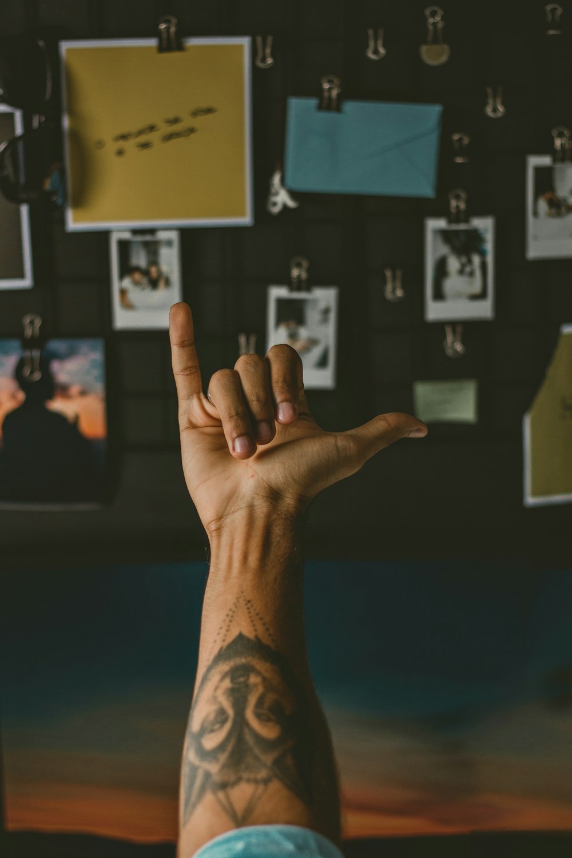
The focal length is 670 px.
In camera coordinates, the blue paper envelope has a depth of 0.55 meters.
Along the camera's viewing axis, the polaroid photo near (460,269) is 0.57 meters out.
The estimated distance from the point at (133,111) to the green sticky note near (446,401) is 0.35 meters.
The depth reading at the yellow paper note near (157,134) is 0.54 meters.
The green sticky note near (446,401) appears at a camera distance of 0.59 meters.
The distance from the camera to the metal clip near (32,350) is 0.57 meters.
